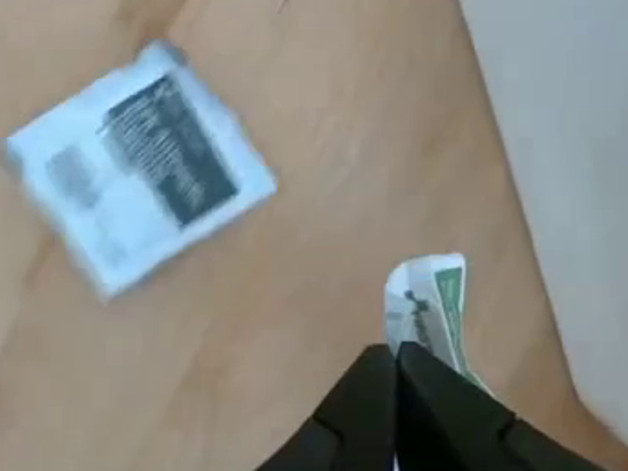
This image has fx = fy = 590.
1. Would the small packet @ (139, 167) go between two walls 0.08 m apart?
yes
